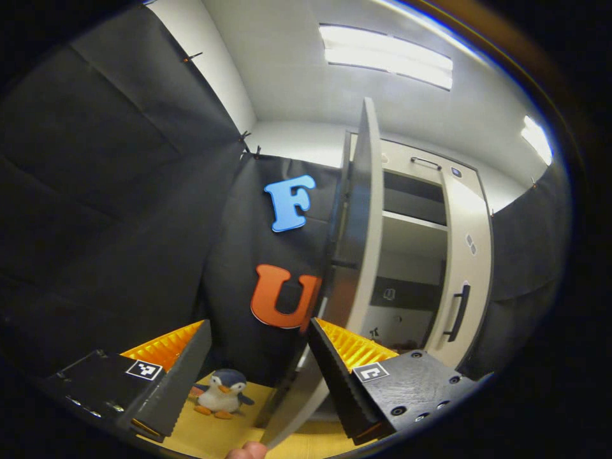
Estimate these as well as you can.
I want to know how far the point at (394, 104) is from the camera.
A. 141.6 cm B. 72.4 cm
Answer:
A
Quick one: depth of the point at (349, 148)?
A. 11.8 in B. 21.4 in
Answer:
B
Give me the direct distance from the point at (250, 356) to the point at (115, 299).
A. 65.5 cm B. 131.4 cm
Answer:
A
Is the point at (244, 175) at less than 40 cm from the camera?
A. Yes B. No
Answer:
B
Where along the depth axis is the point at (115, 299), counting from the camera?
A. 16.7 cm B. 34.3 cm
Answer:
B
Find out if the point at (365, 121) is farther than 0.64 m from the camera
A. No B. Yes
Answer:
A
